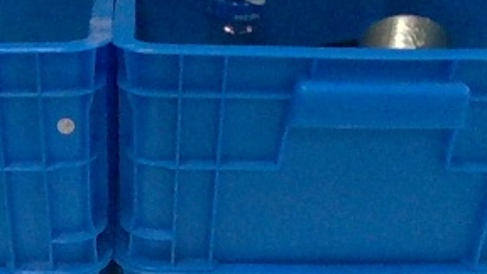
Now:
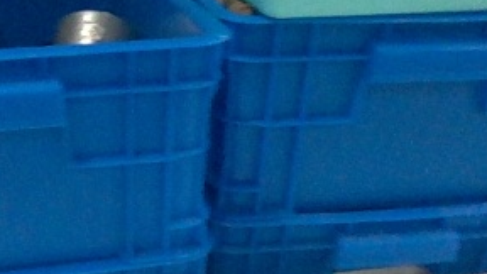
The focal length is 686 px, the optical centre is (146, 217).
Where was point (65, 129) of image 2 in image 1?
[452, 131]
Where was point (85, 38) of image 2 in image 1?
[407, 42]
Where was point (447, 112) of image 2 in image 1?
out of view
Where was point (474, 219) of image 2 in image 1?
out of view
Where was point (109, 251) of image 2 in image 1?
[453, 255]
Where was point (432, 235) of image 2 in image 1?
out of view
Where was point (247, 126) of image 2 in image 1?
out of view
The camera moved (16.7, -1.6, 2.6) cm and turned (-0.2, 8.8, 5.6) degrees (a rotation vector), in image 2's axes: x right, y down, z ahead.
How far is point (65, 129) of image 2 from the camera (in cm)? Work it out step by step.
Match in image 1: (452, 131)
Lens distortion: small
Corrected for the turn = (452, 131) rotated by (0.2, -8.8, -5.6) degrees = (324, 110)
Shift in x = 324 - 65 = 259 px
Pixels from centre = 324 - 146 = 178 px
Depth = (focal length × move right - pixels from centre × move ahead) / shift = (686 × 16.7 - 178 × 2.6) / 259 = (11456.2 - 462.8) / 259 = 10993.4 / 259 = 42.4 cm
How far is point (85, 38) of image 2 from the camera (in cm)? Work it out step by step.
Match in image 1: (407, 42)
Lens distortion: small
Corrected for the turn = (407, 42) rotated by (0.2, -8.8, -5.6) degrees = (275, 28)
Shift in x = 275 - 85 = 190 px
Pixels from centre = 275 - 146 = 129 px
Depth = (focal length × move right - pixels from centre × move ahead) / shift = (686 × 16.7 - 129 × 2.6) / 190 = (11456.2 - 335.4) / 190 = 11120.8 / 190 = 58.5 cm
